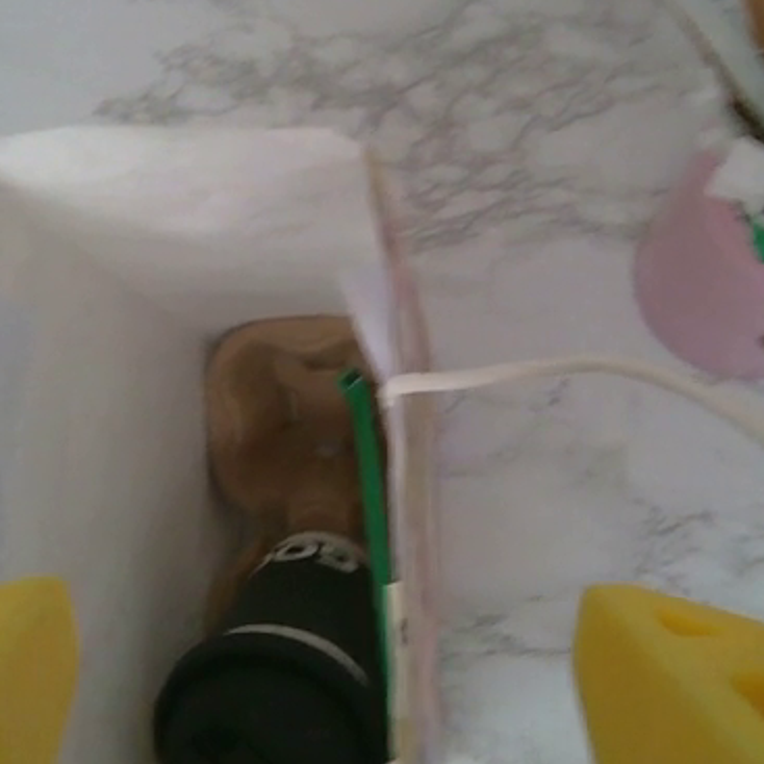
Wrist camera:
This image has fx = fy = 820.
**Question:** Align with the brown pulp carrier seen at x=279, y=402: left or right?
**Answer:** Left.

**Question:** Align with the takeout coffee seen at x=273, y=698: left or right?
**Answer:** Left.

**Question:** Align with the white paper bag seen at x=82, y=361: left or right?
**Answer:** Left.

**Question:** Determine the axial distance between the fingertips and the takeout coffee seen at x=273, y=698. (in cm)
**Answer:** 13.2 centimeters.

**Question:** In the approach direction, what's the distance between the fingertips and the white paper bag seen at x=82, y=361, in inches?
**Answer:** 7.0 inches.

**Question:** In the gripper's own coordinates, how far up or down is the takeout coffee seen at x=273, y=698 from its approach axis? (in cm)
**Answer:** 17.2 centimeters down.

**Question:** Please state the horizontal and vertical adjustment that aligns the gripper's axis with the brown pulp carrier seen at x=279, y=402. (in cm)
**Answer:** 2.5 centimeters left, 15.4 centimeters down.

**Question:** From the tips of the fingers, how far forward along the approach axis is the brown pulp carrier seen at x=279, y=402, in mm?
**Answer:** 299 millimeters.

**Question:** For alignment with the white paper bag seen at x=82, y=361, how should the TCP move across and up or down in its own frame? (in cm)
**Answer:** 8.4 centimeters left, 6.3 centimeters down.

